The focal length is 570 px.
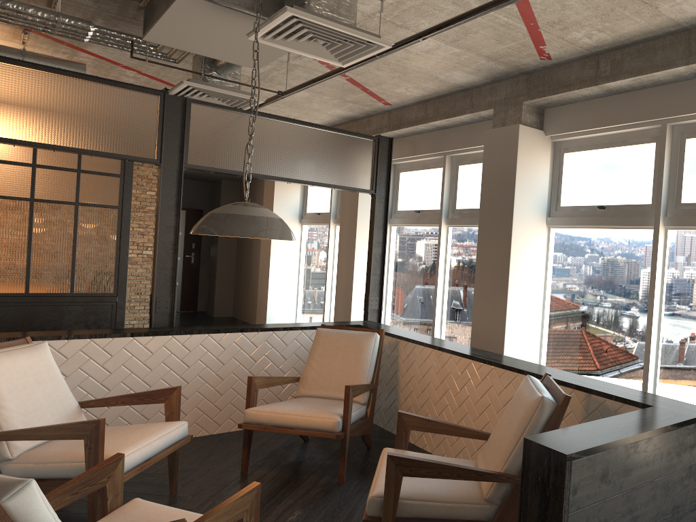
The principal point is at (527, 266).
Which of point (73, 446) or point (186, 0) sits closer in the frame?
point (73, 446)

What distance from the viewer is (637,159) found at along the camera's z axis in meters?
4.52

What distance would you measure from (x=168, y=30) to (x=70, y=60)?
6.57 feet

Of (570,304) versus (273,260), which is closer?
(570,304)

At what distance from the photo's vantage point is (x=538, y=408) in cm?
271

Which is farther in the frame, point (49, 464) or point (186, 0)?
point (186, 0)

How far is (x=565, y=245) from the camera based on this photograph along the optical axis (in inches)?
198

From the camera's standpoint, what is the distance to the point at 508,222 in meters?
4.84

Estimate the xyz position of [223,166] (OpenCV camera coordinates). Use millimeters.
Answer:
(-2724, -899, 5060)

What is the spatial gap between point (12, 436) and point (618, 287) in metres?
3.77

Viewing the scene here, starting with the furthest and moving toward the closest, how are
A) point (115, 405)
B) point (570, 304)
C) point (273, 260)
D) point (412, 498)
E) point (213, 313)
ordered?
point (213, 313) → point (273, 260) → point (570, 304) → point (115, 405) → point (412, 498)

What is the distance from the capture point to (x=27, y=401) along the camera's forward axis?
2.95 metres

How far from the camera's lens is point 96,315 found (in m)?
5.33

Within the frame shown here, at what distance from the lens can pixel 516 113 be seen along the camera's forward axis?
490 centimetres

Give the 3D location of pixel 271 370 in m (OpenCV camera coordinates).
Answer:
(-2.13, 0.87, 4.72)

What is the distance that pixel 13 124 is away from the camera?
4093mm

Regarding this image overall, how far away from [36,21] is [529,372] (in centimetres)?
396

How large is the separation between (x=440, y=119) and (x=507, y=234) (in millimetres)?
1671

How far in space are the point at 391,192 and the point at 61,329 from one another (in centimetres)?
356

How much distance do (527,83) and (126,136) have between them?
10.8 feet

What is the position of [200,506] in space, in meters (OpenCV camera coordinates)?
(-1.87, 1.37, 3.25)

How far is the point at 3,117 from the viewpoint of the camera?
13.3ft

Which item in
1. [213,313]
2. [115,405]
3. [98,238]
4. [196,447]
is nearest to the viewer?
[115,405]
